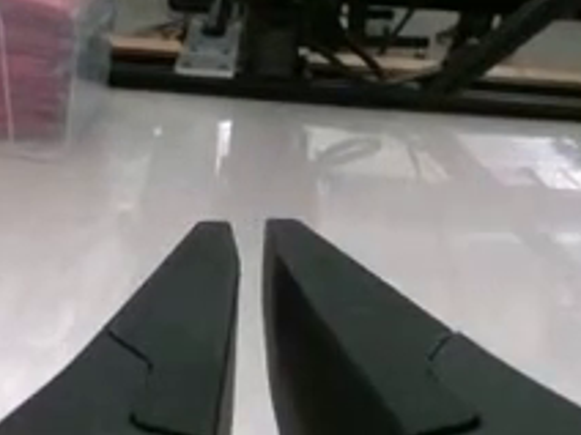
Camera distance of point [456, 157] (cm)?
Roughly 66.2 centimeters.
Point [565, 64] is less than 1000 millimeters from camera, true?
Yes.
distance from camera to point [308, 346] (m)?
Estimated at 0.090 meters.
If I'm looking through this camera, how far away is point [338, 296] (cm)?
Around 8.8 centimeters.
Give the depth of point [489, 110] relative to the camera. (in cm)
Looks like 75.7 centimeters.
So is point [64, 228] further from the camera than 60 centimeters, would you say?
No.
